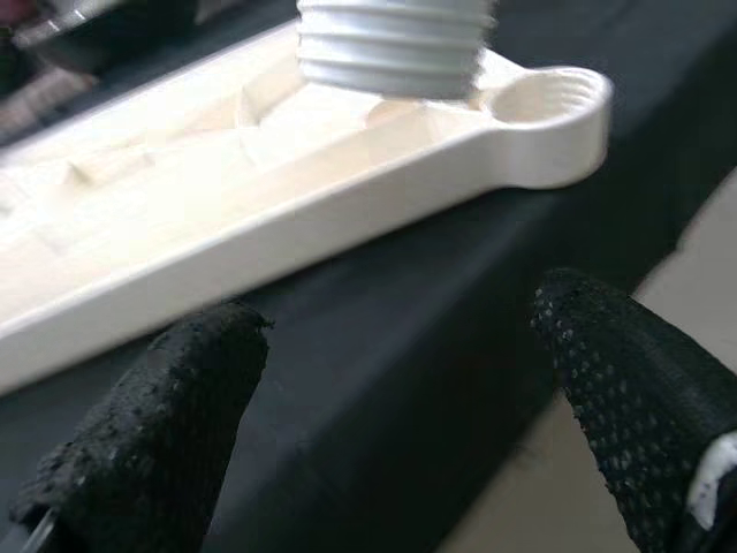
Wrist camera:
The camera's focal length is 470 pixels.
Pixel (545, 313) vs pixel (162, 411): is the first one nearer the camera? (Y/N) N
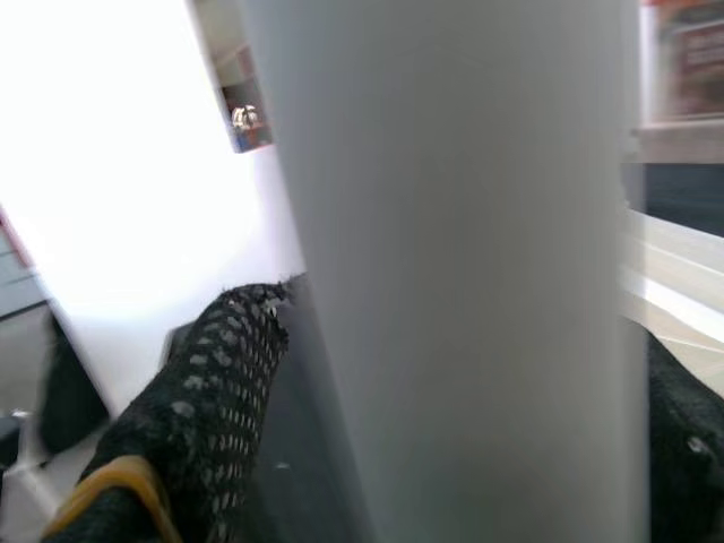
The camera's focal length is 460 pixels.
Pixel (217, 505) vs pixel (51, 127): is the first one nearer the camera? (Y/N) Y
